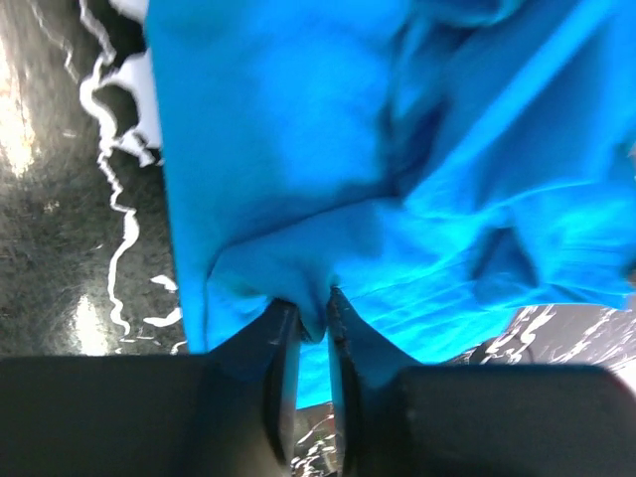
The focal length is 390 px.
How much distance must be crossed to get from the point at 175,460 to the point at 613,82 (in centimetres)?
14.4

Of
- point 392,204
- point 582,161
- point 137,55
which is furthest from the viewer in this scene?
point 392,204

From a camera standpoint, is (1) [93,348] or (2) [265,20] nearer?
(2) [265,20]

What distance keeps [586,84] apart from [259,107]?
0.319ft

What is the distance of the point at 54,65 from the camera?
88mm

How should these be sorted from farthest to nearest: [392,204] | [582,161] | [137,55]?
[392,204], [582,161], [137,55]

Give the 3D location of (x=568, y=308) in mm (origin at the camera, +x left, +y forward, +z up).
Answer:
(-229, 353, -61)

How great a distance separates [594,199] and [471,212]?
0.05m

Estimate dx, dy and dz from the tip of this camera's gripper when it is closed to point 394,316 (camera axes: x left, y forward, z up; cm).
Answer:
(-3.7, 3.3, -1.6)

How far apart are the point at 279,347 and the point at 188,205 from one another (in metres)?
0.06

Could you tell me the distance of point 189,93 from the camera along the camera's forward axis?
3.96 inches

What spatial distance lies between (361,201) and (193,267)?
65 mm

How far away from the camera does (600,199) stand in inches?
5.55

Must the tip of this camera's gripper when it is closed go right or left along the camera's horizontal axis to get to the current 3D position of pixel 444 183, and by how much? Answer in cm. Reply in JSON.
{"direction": "right", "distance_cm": 4.4}

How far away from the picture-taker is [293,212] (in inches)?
5.40

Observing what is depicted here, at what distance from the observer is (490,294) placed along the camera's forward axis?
0.17 meters

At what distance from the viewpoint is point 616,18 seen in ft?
0.35

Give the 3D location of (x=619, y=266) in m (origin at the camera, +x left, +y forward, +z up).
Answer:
(-0.127, 0.162, -0.010)

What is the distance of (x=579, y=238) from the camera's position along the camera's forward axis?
0.15 m

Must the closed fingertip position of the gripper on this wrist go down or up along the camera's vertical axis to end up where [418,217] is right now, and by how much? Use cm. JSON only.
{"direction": "up", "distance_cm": 2.8}

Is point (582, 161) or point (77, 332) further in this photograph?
point (77, 332)

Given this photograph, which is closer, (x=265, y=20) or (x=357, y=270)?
(x=265, y=20)

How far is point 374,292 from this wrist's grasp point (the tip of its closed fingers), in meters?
0.03

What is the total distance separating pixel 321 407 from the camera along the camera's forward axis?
11.04 inches

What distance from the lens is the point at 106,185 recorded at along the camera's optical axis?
0.366ft

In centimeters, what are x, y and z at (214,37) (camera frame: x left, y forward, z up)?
(2.6, 9.3, 5.0)

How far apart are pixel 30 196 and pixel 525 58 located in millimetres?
139
